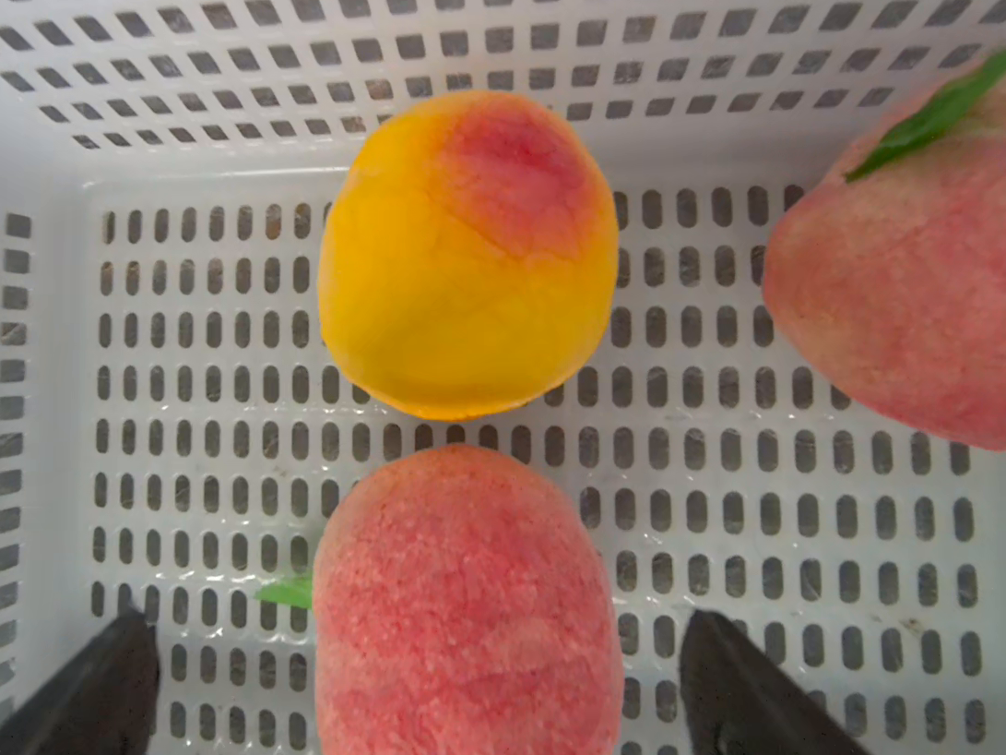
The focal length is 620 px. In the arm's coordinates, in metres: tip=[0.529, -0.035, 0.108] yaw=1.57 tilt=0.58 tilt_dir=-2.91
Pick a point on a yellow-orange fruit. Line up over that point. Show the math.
Yellow-orange fruit: at (466, 256)
Going straight down, the gripper lands at: (433, 600)
Offset right in the image ~ 0.007 m
Offset up in the image ~ 0.060 m
Image right, in the arm's axes = (cos(yaw), sin(yaw)) = (cos(1.57), sin(1.57)) = (0.001, 1.000)
Image up, in the arm's axes = (-sin(yaw), cos(yaw)) = (-1.000, 0.001)
Move = offset right * image right + offset up * image up = 0.007 * (0.001, 1.000) + 0.060 * (-1.000, 0.001) = (-0.060, 0.007) m
Target = tip + move = (0.529, -0.035) + (-0.060, 0.007) = (0.469, -0.028) m
Length of the move = sqrt((-0.060)**2 + 0.007**2) = 0.060 m
Lined up before moving (within 0.02 m)? 0.060 >= 0.02, so no
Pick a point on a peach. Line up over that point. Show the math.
Peach: at (466, 649)
Going straight down, the gripper lands at: (433, 600)
Offset right in the image ~ 0.006 m
Offset up in the image ~ -0.007 m
Image right, in the arm's axes = (cos(yaw), sin(yaw)) = (cos(1.57), sin(1.57)) = (0.001, 1.000)
Image up, in the arm's axes = (-sin(yaw), cos(yaw)) = (-1.000, 0.001)
Move = offset right * image right + offset up * image up = 0.006 * (0.001, 1.000) + (-0.007) * (-1.000, 0.001) = (0.007, 0.006) m
Target = tip + move = (0.529, -0.035) + (0.007, 0.006) = (0.536, -0.029) m
Length of the move = sqrt(0.007**2 + 0.006**2) = 0.009 m
Lined up before moving (within 0.02 m)? 0.009 < 0.02, so yes
